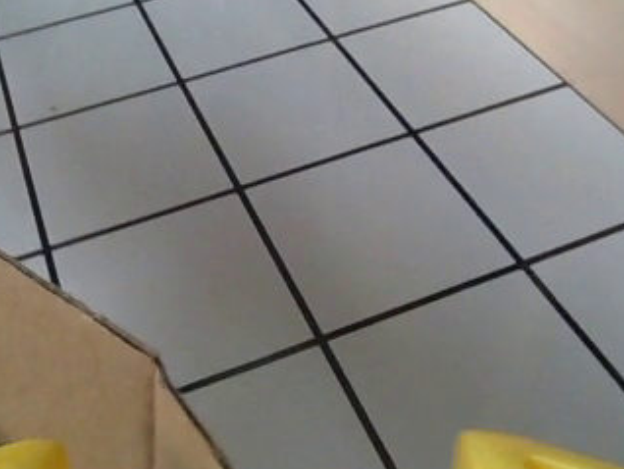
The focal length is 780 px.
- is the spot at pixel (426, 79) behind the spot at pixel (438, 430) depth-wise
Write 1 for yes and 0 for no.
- 1
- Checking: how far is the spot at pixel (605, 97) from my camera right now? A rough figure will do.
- 17 inches
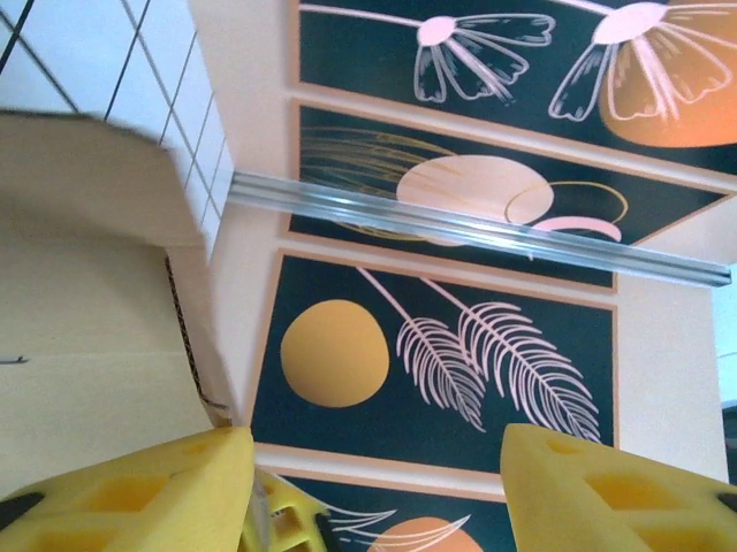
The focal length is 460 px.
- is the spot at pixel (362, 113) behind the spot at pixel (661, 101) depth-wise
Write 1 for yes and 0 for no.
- 1
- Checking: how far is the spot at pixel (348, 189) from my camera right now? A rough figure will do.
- 31 inches
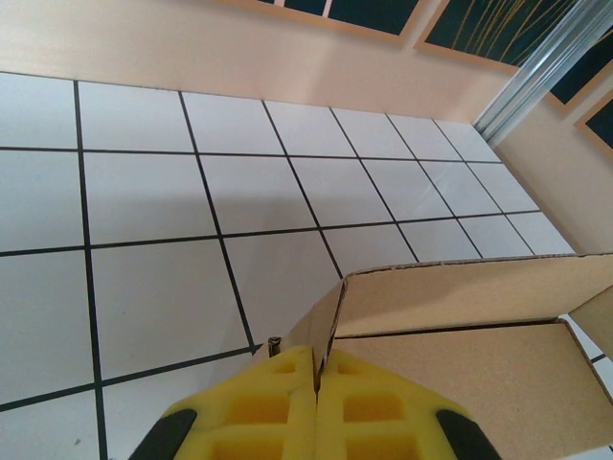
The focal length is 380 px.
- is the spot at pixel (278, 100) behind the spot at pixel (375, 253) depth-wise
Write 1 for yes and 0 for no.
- 1
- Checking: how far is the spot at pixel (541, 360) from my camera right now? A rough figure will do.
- 6 inches
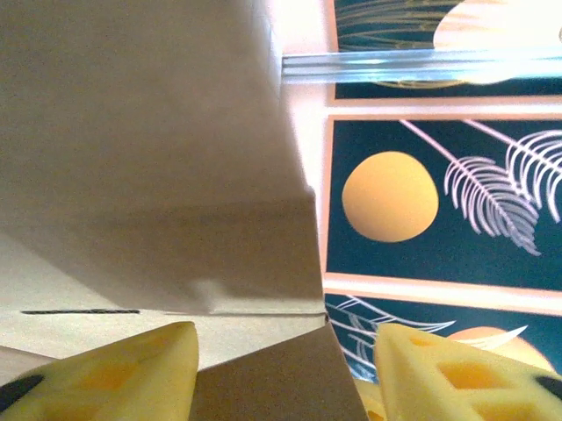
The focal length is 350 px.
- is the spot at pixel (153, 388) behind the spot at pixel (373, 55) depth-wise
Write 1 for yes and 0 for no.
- 0
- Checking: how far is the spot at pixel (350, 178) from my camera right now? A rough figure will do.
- 27 inches
